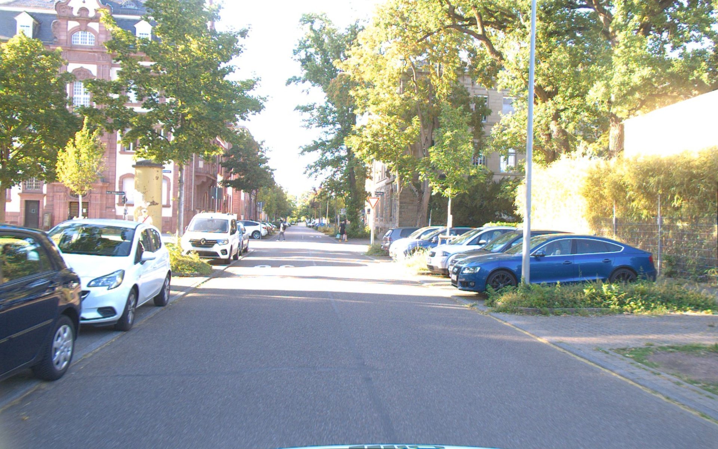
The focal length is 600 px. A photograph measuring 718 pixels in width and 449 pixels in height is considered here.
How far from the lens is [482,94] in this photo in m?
65.5

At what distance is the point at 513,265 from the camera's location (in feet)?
43.6

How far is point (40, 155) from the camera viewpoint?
32956 mm

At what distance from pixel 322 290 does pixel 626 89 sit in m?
18.3

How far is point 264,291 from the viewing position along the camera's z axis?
13.9 m

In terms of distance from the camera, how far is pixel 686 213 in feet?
52.6

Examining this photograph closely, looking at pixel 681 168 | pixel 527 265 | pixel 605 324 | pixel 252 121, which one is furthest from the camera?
pixel 252 121

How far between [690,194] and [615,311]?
745cm

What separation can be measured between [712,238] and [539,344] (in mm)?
9843

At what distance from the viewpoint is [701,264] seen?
51.9 feet

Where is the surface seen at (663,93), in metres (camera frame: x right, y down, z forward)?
(15.14, -6.16, 30.60)

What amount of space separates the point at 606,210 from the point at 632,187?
234 centimetres

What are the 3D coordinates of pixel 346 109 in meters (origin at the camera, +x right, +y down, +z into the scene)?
(-1.59, -9.04, 51.24)

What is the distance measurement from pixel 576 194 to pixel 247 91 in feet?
41.3

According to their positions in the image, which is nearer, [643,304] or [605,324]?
[605,324]

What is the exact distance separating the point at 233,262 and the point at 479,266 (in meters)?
12.6

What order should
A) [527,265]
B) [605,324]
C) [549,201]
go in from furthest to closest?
1. [549,201]
2. [527,265]
3. [605,324]

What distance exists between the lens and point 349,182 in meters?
61.4

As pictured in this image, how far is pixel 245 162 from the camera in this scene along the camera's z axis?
58.8 metres

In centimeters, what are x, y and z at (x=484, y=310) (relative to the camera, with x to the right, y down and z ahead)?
(228, 164, 1152)

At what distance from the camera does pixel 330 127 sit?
195 ft

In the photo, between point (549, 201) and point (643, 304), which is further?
point (549, 201)

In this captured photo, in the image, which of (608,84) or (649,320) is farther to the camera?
(608,84)
